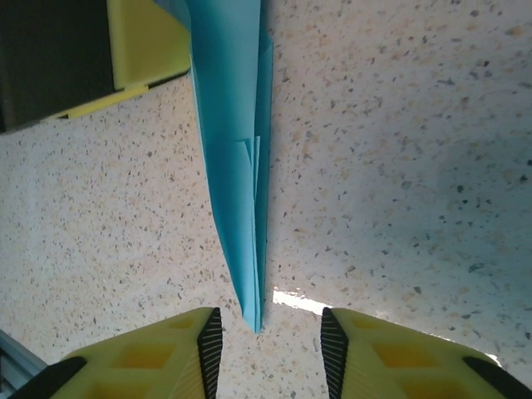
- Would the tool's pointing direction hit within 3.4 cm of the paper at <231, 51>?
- No.
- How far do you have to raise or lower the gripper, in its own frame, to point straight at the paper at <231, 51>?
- Up by 6.8 cm.
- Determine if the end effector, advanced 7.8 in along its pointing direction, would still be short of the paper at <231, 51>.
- No.
